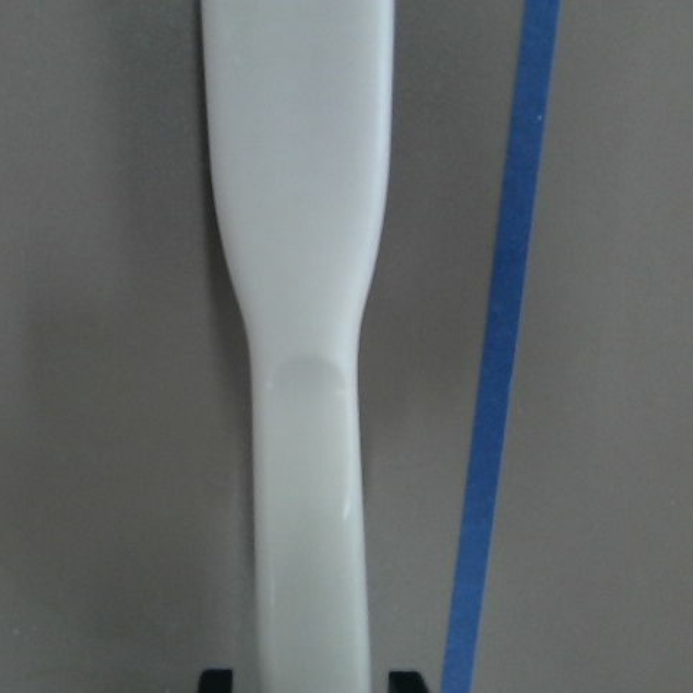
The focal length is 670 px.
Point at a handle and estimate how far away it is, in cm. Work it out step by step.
Location: (312, 602)
Opposite edges: (254, 527), (362, 523)
Apparent size = sqrt((362 - 254)^2 + (527 - 523)^2) = 108 px
Actual size: about 2.9 cm
Distance from the camera = focal length * actual size / apparent size = 670 * 2.9 / 108 = 18.0 cm
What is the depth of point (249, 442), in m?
0.204
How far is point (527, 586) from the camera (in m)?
0.215
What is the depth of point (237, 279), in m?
0.180
